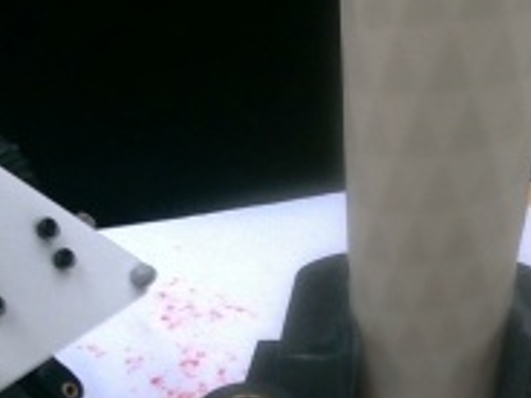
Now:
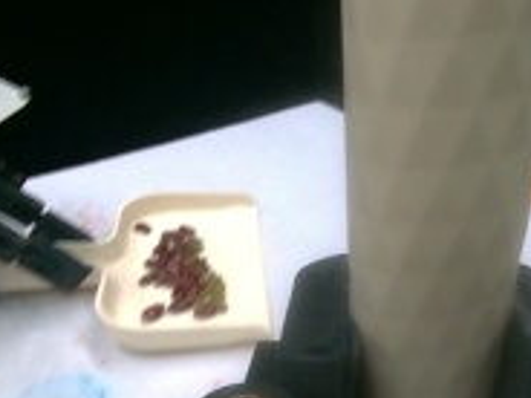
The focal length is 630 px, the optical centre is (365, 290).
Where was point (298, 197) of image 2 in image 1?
hidden
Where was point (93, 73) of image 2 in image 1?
[179, 104]
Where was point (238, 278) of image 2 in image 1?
out of view
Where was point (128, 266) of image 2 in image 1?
out of view
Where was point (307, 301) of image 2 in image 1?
on the gripper
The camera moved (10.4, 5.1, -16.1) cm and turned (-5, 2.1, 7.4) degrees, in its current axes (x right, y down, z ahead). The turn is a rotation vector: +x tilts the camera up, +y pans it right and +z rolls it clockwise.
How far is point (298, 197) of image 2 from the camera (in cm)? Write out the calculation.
Match in image 1: hidden, so can't triangulate
Estimated depth ≈ 53.7 cm
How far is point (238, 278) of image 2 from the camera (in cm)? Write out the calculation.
Match in image 1: out of view, so can't triangulate
Estimated depth ≈ 43.1 cm
